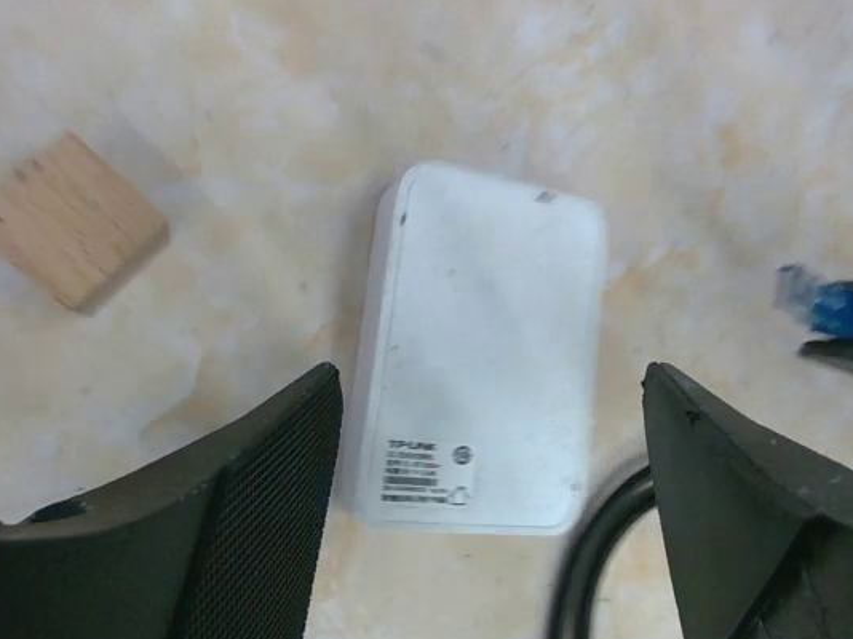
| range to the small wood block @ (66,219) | 15 cm |
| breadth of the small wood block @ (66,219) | 3 cm |
